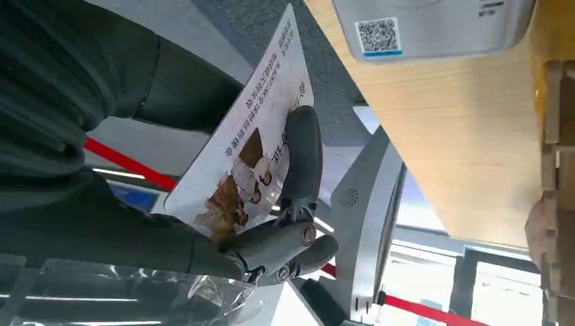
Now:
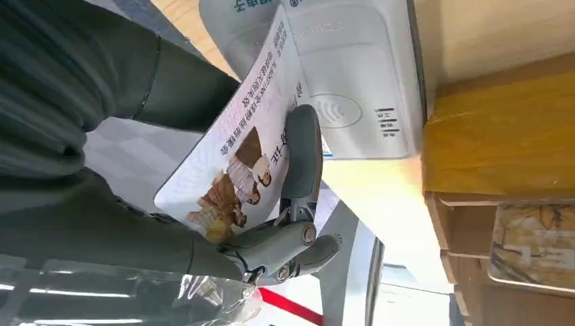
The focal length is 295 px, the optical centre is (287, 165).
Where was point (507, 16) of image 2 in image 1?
out of view
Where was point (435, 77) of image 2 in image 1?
out of view
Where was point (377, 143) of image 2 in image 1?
[463, 29]
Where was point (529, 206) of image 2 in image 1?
out of view
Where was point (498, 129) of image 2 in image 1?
out of view
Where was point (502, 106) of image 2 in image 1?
out of view
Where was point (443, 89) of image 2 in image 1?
out of view
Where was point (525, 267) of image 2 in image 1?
out of view
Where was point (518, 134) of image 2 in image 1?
out of view
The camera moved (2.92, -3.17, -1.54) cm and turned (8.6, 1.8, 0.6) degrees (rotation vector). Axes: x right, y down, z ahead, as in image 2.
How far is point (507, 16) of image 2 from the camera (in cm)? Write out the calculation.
Match in image 1: out of view, so can't triangulate
Depth ~ 11.8 cm
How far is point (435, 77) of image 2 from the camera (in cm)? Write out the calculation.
Match in image 1: out of view, so can't triangulate
Depth ~ 15.0 cm
